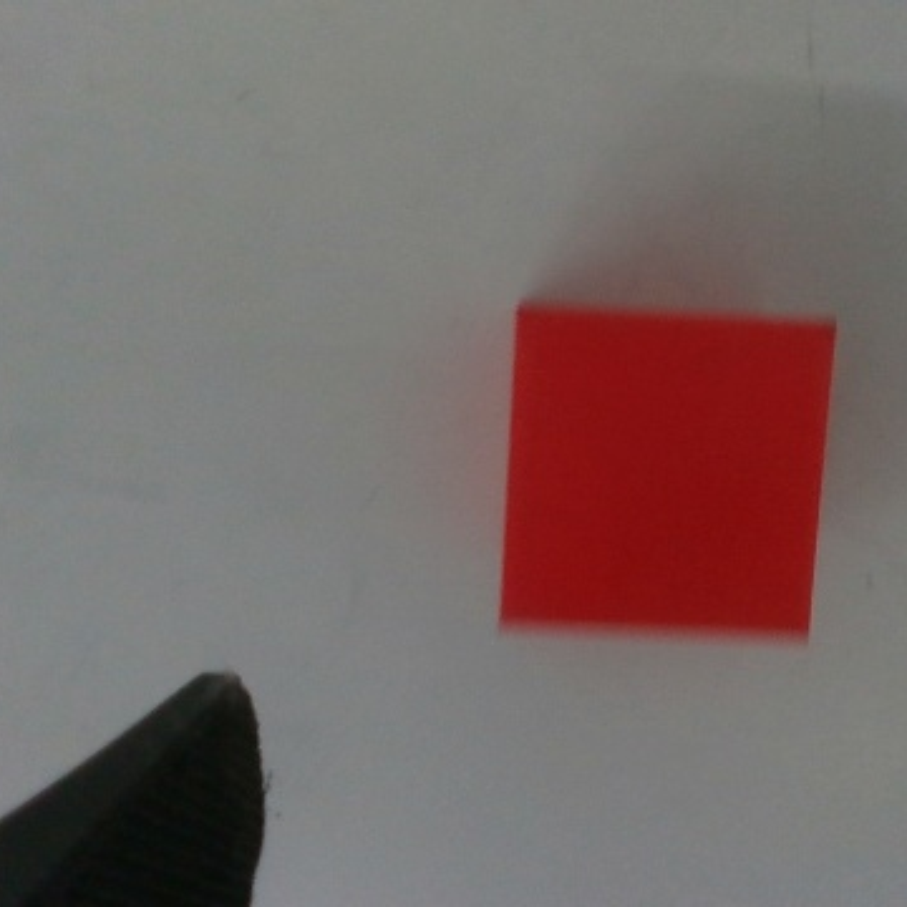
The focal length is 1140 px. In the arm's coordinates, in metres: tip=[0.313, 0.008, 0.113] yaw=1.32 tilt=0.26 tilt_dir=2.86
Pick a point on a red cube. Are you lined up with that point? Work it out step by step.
Red cube: at (666, 449)
Spot straight below the gripper: (588, 622)
Offset right in the image ~ 0.011 m
Offset up in the image ~ 0.026 m
Image right, in the arm's axes = (cos(yaw), sin(yaw)) = (cos(1.32), sin(1.32)) = (0.248, 0.969)
Image up, in the arm's axes = (-sin(yaw), cos(yaw)) = (-0.969, 0.248)
Move = offset right * image right + offset up * image up = 0.011 * (0.248, 0.969) + 0.026 * (-0.969, 0.248) = (-0.022, 0.017) m
New position = tip + move = (0.313, 0.008) + (-0.022, 0.017) = (0.291, 0.025) m
Distance to move = sqrt((-0.022)**2 + 0.017**2) = 0.028 m
Lined up (within 0.02 m)? 0.028 >= 0.02, so no
